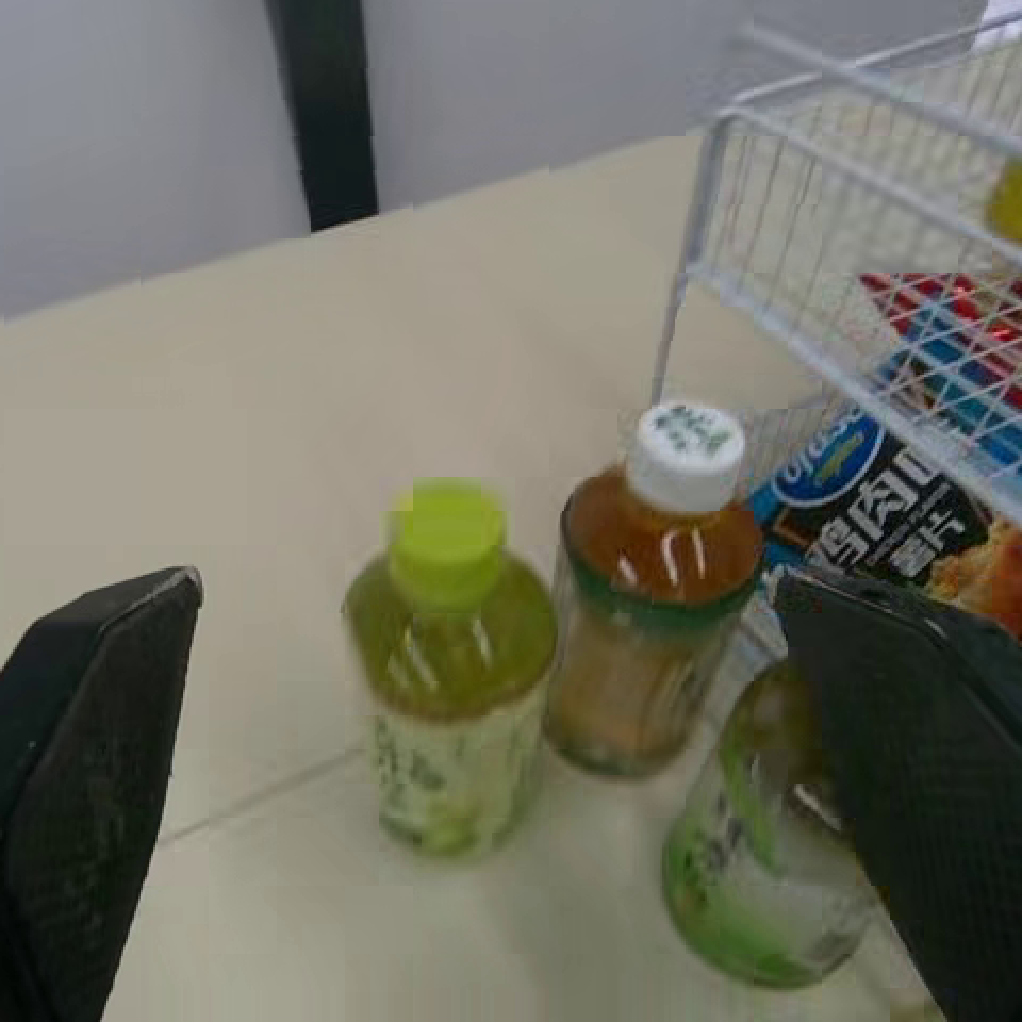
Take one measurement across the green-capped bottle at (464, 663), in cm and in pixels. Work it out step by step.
True size ~ 5.2 cm
Opposite edges: (367, 681), (554, 648)
Size in the image = sqrt((554 - 367)**2 + (681 - 648)**2) = 190 px
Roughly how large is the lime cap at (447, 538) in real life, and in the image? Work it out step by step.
True size ~ 3.3 cm
Opposite edges: (447, 480), (447, 610)
Size in the image = 610 - 480 = 130 px
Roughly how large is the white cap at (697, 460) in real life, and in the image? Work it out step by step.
True size ~ 2.8 cm
Opposite edges: (630, 447), (739, 469)
Size in the image = sqrt((739 - 630)**2 + (469 - 447)**2) = 111 px
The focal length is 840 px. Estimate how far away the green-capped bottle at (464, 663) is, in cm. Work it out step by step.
Distance = focal length * true size / size in the image = 840 * 5.2 / 190 = 23.0 cm
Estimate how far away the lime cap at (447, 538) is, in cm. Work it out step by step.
Distance = focal length * true size / size in the image = 840 * 3.3 / 130 = 21.3 cm
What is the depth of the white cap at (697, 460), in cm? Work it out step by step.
Distance = focal length * true size / size in the image = 840 * 2.8 / 111 = 21.2 cm
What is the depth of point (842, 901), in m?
0.210
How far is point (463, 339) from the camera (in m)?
0.503
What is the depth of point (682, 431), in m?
0.223
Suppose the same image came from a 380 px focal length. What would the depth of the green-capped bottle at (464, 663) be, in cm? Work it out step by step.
Distance = focal length * true size / size in the image = 380 * 5.2 / 190 = 10.4 cm
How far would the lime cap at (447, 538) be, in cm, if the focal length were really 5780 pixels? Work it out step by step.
Distance = focal length * true size / size in the image = 5780 * 3.3 / 130 = 146.7 cm
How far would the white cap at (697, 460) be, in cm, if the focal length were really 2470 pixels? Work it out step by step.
Distance = focal length * true size / size in the image = 2470 * 2.8 / 111 = 62.3 cm
